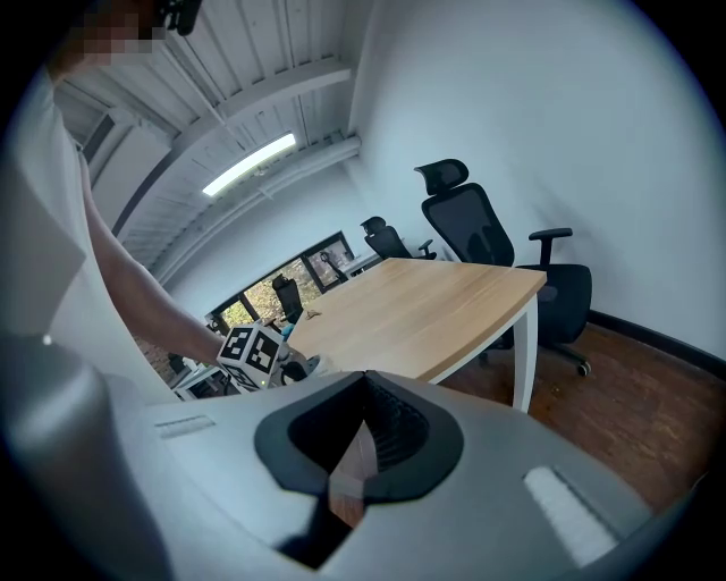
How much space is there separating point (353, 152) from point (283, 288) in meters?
2.429

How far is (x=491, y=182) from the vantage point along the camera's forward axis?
912 mm

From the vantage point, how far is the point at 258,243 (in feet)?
9.739

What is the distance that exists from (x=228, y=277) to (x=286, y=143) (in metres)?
2.837

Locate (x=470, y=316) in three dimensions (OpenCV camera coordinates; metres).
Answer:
(0.224, 0.058, 0.333)

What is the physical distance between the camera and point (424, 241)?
218.0 cm

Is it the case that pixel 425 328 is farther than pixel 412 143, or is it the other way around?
pixel 412 143

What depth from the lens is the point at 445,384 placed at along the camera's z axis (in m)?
0.948

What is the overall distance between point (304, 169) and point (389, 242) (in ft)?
5.936

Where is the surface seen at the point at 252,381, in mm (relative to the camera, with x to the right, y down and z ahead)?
(-165, 136, 207)

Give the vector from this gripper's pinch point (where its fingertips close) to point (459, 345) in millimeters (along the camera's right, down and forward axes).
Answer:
(178, 50, 174)

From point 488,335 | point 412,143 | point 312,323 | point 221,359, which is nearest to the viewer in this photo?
point 221,359

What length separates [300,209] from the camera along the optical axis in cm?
297.1

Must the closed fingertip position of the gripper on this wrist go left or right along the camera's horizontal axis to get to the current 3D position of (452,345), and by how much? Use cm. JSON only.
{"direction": "right", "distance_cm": 16.7}

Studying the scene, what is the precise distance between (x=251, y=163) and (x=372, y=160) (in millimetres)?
1648

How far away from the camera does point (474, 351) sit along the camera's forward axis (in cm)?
29.3

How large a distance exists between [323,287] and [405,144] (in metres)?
2.872

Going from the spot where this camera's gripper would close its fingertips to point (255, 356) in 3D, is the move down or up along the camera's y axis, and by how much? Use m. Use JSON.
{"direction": "down", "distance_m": 0.047}

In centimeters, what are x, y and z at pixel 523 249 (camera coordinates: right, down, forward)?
(111.9, -28.2, 94.9)

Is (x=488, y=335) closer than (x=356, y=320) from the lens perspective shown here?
Yes

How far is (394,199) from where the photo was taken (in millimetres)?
2297

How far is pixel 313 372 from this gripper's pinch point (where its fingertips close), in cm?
29.1

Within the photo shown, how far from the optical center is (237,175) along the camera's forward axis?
146.0 centimetres

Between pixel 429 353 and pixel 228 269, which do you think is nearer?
pixel 429 353

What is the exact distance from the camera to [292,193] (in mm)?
2866

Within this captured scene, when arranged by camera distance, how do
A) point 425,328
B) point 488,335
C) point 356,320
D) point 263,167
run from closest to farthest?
point 488,335, point 425,328, point 356,320, point 263,167

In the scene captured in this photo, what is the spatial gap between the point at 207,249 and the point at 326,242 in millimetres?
2543
